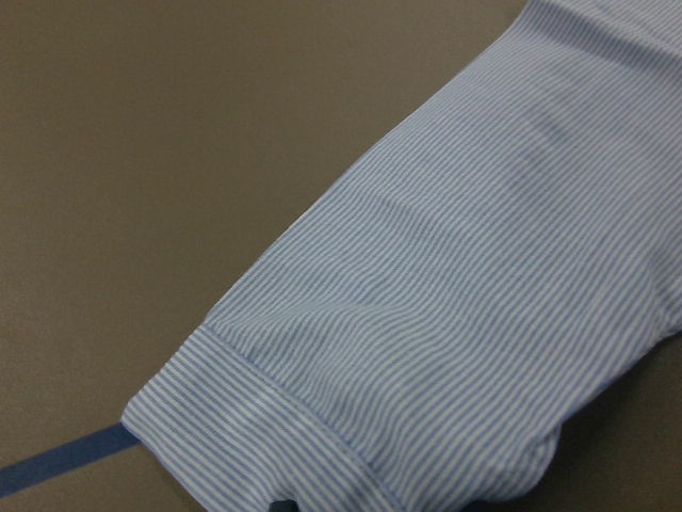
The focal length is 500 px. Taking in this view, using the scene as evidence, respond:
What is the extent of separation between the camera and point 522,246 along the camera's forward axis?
0.189 m

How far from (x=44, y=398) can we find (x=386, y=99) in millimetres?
197

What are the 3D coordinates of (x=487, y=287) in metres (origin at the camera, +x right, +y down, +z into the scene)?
(0.053, 0.010, 0.182)

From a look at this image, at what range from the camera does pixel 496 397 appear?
160 millimetres

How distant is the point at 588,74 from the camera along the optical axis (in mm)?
241

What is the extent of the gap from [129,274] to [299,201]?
0.257 feet

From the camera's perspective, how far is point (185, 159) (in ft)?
0.784

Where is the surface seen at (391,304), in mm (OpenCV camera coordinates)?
(19, 17, 186)

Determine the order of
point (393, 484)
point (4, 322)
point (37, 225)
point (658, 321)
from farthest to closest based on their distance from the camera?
1. point (37, 225)
2. point (4, 322)
3. point (658, 321)
4. point (393, 484)

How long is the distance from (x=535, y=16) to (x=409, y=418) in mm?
226

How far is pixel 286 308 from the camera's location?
0.621ft

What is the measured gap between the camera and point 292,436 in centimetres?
16.3

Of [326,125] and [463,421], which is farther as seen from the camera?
[326,125]

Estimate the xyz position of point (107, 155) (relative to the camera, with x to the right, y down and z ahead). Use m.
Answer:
(-0.116, -0.051, 0.245)

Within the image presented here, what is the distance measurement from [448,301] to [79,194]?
0.177 meters

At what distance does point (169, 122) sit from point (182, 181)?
0.042 m

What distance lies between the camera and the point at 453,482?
147mm

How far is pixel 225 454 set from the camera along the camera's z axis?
0.544 ft

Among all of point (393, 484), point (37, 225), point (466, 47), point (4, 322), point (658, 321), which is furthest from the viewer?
point (466, 47)

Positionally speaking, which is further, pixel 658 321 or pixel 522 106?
pixel 522 106

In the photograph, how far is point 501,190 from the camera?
21.0 cm

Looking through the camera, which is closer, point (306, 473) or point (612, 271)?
point (306, 473)

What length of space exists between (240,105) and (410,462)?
19.0 cm
